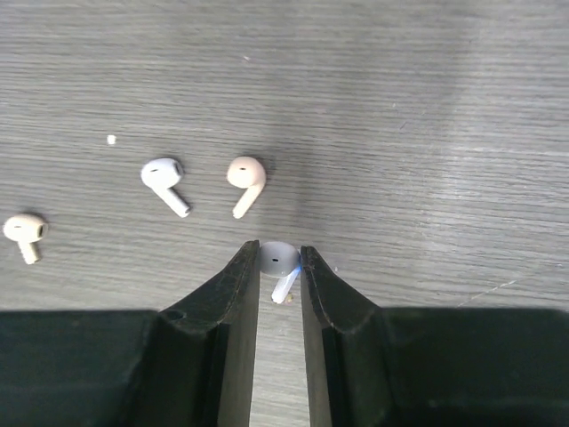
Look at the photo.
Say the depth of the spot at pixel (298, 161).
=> The depth is 6.5 inches.
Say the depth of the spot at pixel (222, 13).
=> The depth is 6.0 inches.
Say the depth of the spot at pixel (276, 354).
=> The depth is 7.8 inches.
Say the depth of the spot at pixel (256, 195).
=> The depth is 6.6 inches.
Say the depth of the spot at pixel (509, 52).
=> The depth is 5.5 inches.
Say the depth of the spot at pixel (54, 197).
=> The depth is 7.5 inches.
